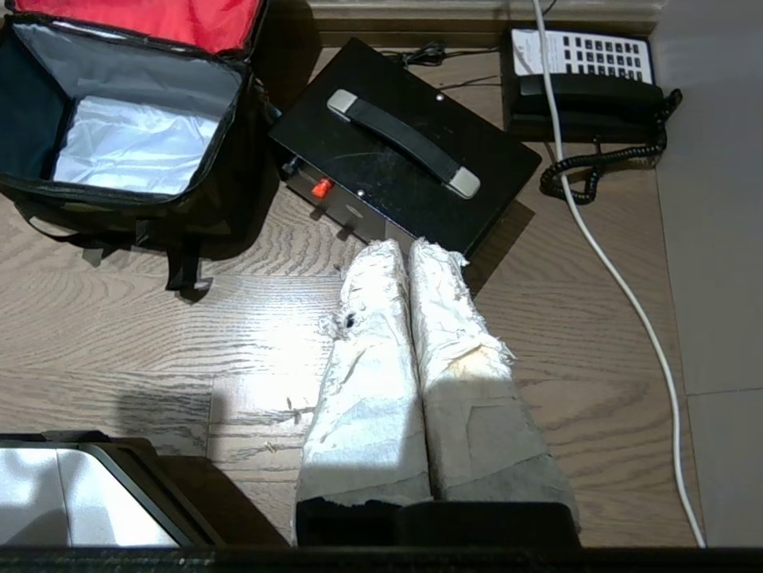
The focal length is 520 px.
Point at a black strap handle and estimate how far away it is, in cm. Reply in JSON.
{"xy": [353, 108], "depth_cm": 58.7}
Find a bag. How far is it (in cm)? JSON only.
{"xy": [113, 128], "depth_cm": 75.0}
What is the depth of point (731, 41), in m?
0.577
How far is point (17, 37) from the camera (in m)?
0.633
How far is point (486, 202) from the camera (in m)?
0.565
